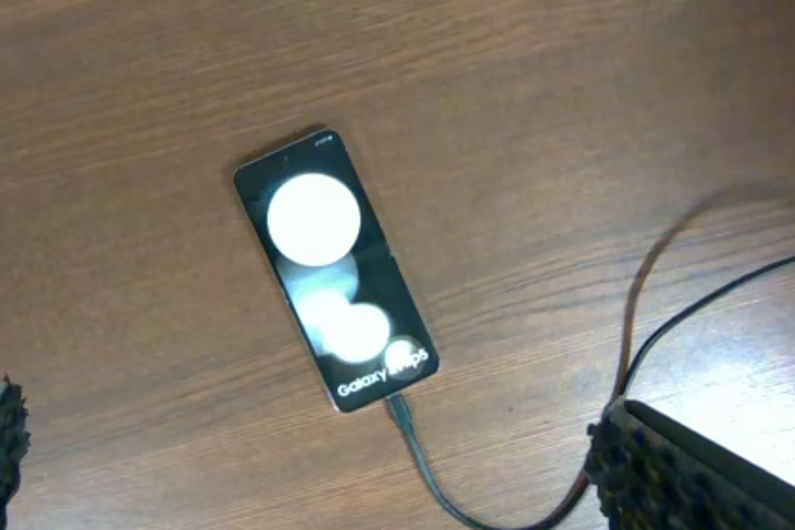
approx. length of the phone	16.5 cm
gripper opening for the phone	7.0 cm
depth at the phone	37.7 cm
